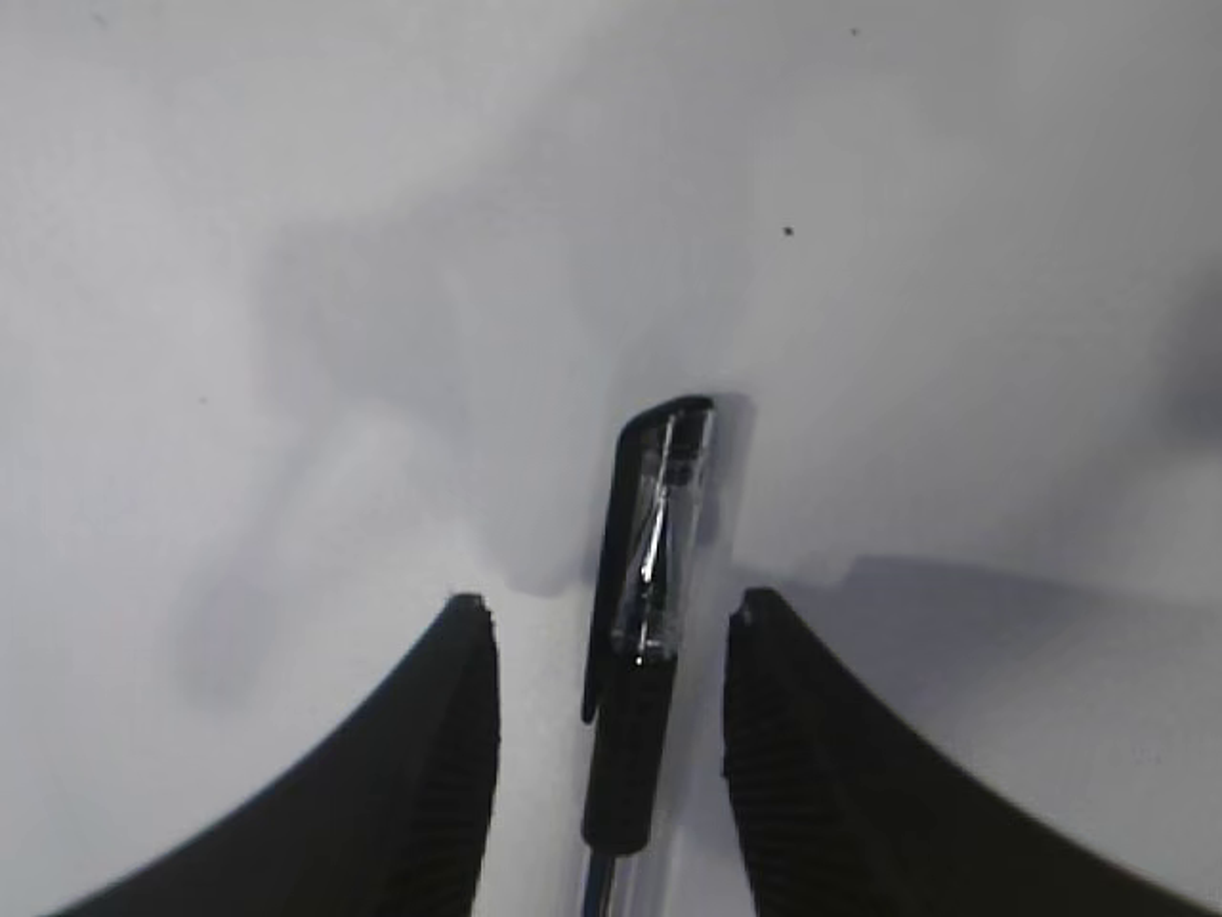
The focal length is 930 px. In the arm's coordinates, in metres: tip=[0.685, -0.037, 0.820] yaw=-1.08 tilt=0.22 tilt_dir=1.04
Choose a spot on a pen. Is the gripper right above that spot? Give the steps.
Pen: pixel (646, 631)
Spot straight below the gripper: (616, 570)
Offset right in the picture ~ 0.005 m
Offset up in the picture ~ -0.008 m
Picture right, in the arm's axes = (cos(yaw), sin(yaw)) = (cos(-1.08), sin(-1.08)) = (0.471, -0.882)
Picture up, in the arm's axes = (-sin(yaw), cos(yaw)) = (0.882, 0.471)
Move = offset right * picture right + offset up * picture up = 0.005 * (0.471, -0.882) + (-0.008) * (0.882, 0.471) = (-0.005, -0.008) m
New position = tip + move = (0.685, -0.037) + (-0.005, -0.008) = (0.680, -0.045) m
Length of the move = sqrt((-0.005)**2 + (-0.008)**2) = 0.009 m
Lined up (within 0.02 m)? 0.009 < 0.02, so yes
